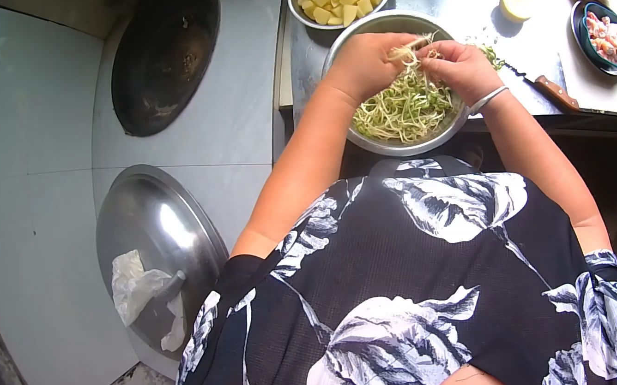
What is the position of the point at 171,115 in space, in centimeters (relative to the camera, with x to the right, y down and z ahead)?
(-34.7, -17.6, 62.8)

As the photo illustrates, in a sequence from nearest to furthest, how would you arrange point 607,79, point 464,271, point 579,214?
point 464,271, point 579,214, point 607,79

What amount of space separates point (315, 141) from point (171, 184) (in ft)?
1.563

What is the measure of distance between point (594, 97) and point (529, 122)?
38.0 cm

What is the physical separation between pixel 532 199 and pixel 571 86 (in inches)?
17.27

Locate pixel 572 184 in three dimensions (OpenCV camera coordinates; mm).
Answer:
(294, -4, 219)

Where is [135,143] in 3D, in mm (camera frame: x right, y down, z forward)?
(-498, -121, 687)

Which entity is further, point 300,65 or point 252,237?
point 300,65

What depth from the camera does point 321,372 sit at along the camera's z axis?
0.146 m

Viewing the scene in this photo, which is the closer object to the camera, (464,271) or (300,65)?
(464,271)

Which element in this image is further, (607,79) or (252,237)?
(607,79)

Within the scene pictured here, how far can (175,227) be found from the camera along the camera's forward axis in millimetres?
648

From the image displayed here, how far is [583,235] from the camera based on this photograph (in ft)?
0.649

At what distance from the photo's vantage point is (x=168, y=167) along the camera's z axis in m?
0.643

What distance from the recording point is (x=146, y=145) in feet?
2.202

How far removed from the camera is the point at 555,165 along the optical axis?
23.1 centimetres

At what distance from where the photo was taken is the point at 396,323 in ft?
0.525

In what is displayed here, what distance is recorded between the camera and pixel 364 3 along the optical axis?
0.450m

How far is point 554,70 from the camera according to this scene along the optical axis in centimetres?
37.7

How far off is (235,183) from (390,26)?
43.4 cm

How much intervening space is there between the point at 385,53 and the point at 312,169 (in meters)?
0.155

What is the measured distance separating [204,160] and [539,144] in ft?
2.043

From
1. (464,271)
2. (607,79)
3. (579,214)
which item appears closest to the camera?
(464,271)
